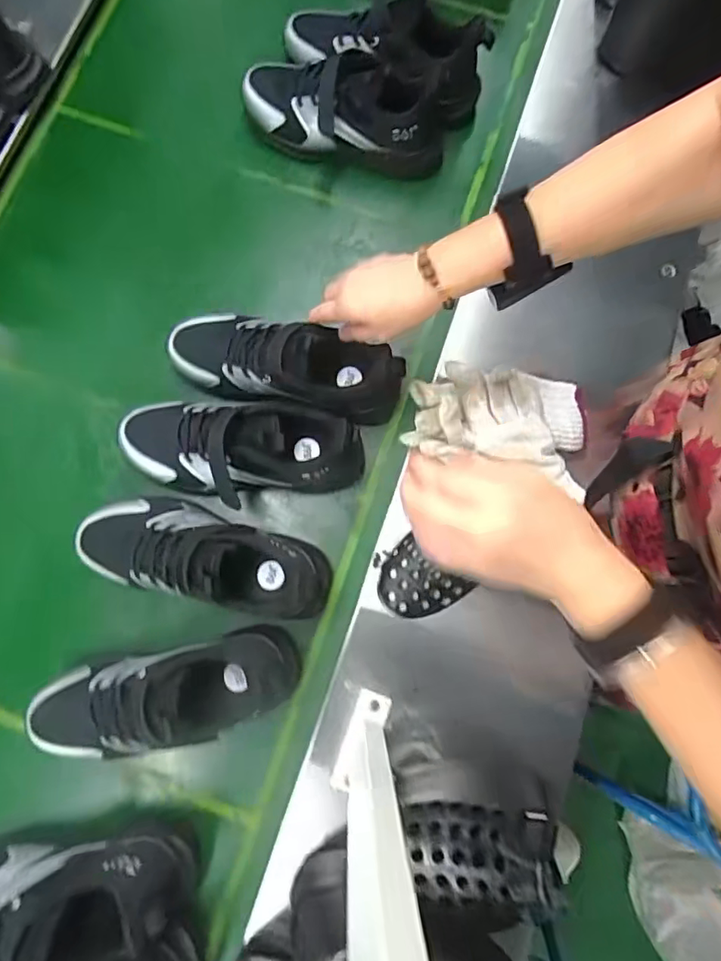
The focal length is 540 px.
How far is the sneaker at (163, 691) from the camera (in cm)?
50.1
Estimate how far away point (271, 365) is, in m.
0.518
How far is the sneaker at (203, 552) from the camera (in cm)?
51.6
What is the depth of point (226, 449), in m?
0.505
